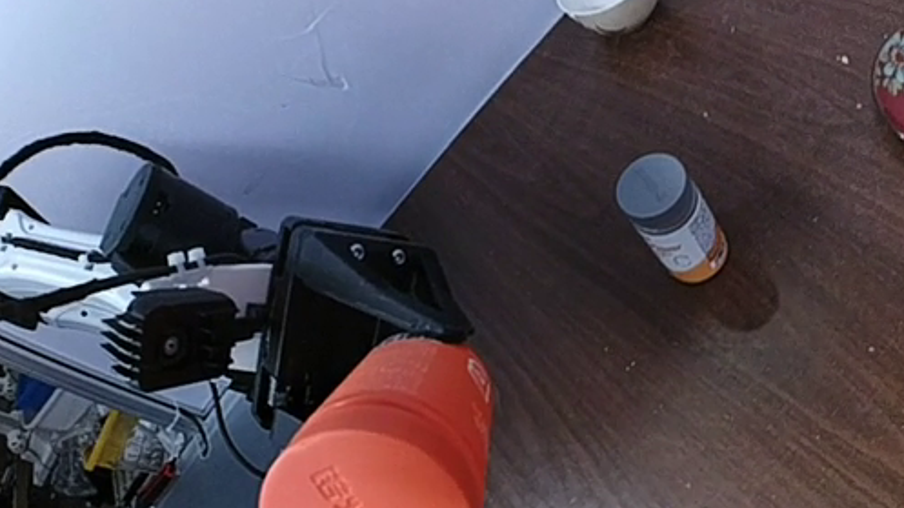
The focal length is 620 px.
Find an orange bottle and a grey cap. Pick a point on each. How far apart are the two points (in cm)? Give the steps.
Orange bottle: pixel (373, 494), depth ≈ 12.9 cm
Grey cap: pixel (657, 190), depth ≈ 39.7 cm
Gap in the image plane ≈ 17.9 cm
Depth gap = 39.7 - 12.9 = 26.8 cm
Straight-line distance = √(gap in the image plane² + depth gap²) = √(17.9² + 26.8²) = 32.2 cm
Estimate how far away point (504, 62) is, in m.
0.789
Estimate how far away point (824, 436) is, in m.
0.362
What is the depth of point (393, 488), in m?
0.129
